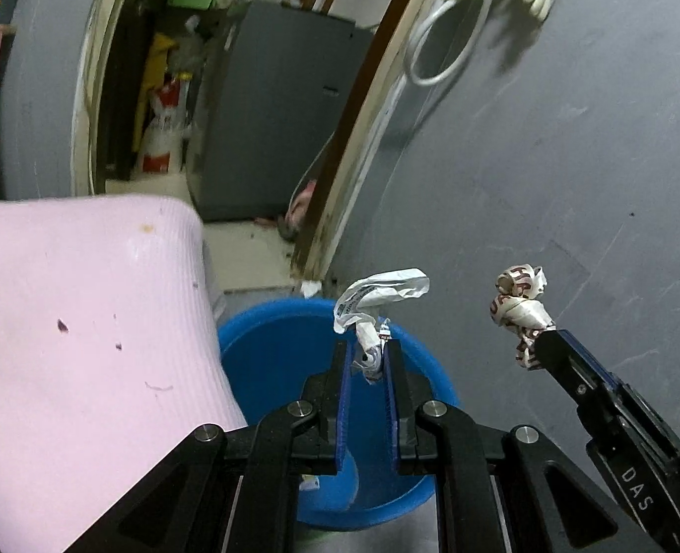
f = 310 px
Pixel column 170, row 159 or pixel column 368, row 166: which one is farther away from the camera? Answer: pixel column 170, row 159
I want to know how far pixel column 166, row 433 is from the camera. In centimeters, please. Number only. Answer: 12.2
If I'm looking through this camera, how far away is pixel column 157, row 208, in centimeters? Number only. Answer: 26.4
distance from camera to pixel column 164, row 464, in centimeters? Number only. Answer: 5.4
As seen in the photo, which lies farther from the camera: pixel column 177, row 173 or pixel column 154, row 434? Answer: pixel column 177, row 173
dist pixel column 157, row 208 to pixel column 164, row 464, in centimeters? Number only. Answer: 27.7
